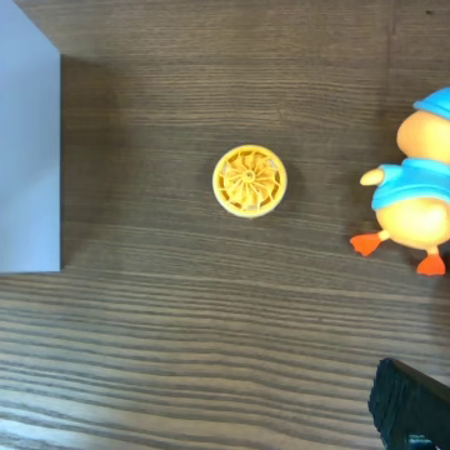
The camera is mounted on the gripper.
In image pixel coordinates, with x growing rightward, does the yellow disc have a larger x value than the duck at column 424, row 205? Format: JSON
Answer: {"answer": "no"}
Would moving the duck a bit to the right, as the camera sees it, bring it sideways closer to the yellow disc? Format: JSON
Answer: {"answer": "no"}
